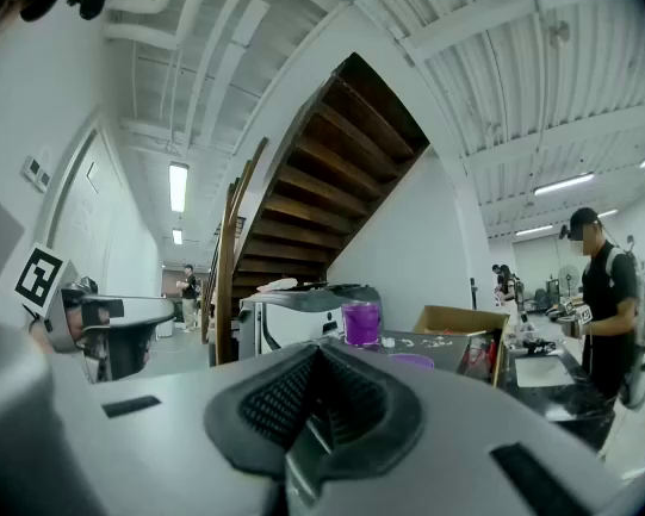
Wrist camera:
Question: Quick one: depth of the tub @ (x=360, y=323)?
Answer: about 0.70 m

Question: Quick one: depth of point (x=364, y=300)?
Answer: about 1.56 m

Question: Quick one: depth of point (x=191, y=223)?
Answer: about 3.37 m

